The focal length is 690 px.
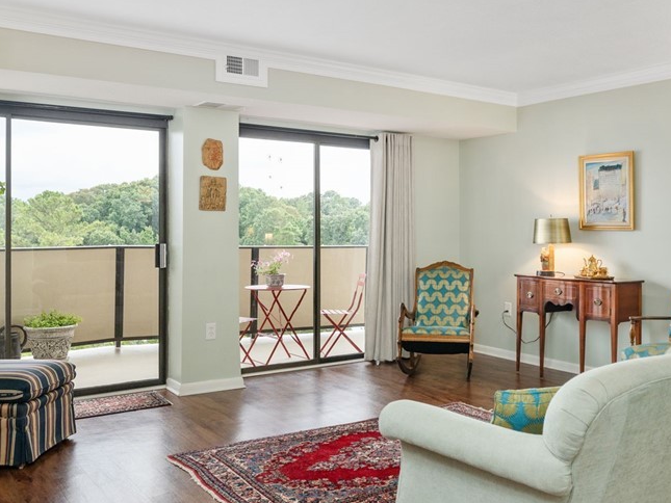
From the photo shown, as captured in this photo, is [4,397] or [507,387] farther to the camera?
[507,387]

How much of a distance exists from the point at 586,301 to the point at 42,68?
4.19 metres

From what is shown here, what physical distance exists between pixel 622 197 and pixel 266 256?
313cm

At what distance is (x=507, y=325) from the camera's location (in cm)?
670

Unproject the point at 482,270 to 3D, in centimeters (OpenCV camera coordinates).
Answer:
(152, 20, 697)

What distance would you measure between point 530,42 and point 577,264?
2181mm

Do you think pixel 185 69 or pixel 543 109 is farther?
pixel 543 109

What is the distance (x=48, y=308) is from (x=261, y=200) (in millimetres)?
1926

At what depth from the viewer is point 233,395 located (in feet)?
18.0

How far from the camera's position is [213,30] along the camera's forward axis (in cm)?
469

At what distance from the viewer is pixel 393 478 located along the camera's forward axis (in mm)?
3496

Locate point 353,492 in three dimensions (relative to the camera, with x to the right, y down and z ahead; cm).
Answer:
(9, 117, 333)

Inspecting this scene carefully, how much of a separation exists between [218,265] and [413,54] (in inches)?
88.8

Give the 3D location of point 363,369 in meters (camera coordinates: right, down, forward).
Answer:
(0.27, 1.10, 6.37)

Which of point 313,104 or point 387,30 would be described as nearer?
point 387,30

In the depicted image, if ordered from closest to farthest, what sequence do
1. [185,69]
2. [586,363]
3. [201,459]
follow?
[201,459], [185,69], [586,363]

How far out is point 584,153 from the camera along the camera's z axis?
585 cm

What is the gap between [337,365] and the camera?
21.6ft

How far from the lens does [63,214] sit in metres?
5.37

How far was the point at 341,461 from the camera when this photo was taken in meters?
3.76

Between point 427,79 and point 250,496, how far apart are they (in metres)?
3.90

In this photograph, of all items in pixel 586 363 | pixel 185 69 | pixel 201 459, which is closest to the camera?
pixel 201 459

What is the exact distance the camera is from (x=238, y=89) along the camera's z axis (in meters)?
5.16
